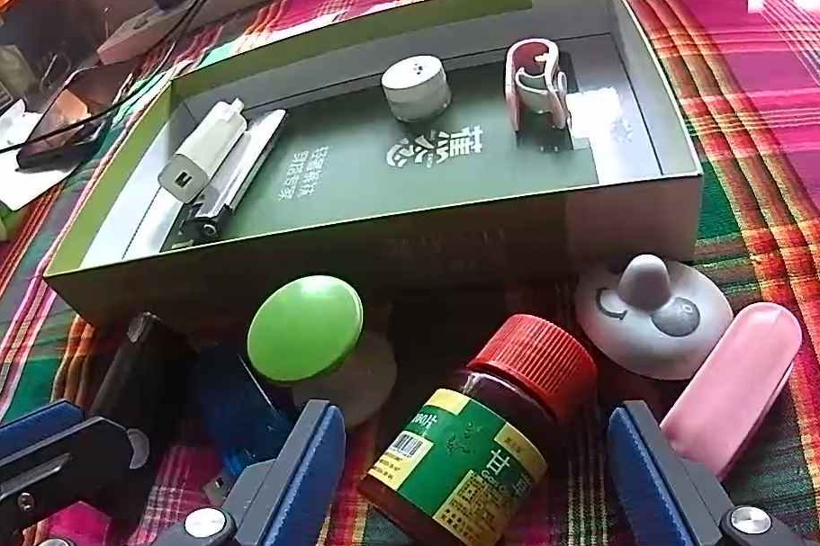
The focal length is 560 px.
which of the shallow green box and the pink case does the camera see from farther away -> shallow green box
How far away does the pink-and-white clip sit from the point where this was shot, in cm? -> 21.2
As seen in the photo, which lies farther from the camera: the white disc or the white knob? -> white disc
Depth to the red-capped brown bottle, please. In cm, please. -> 11.0
Any idea how wide the white disc is, in cm? -> 2.7
